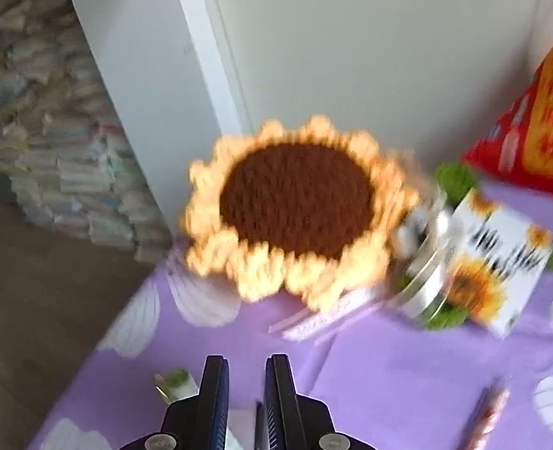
(1) Which one is more in the foreground, the spot at pixel <304, 112> or the spot at pixel <113, 148>? Answer in a sentence.
Solution: The spot at pixel <304, 112> is nearer.
(2) The spot at pixel <180, 364> is it farther from camera than the spot at pixel <95, 282>?
Solution: no
(3) how about the spot at pixel <126, 366>, is it farther than 400 millimeters from the camera
Solution: no
(4) Can you tell how far the spot at pixel <314, 378> is from the camera? Tell me briefly.
Solution: 260 millimeters, roughly.
(5) How far are the spot at pixel <113, 148> and the spot at pixel <352, 260> from each other? Tell me briefly.
Solution: Around 843 millimeters, point to point.
(6) Say the depth of the spot at pixel <352, 260>. Answer in a sentence.
Solution: I'd say 296 millimeters.
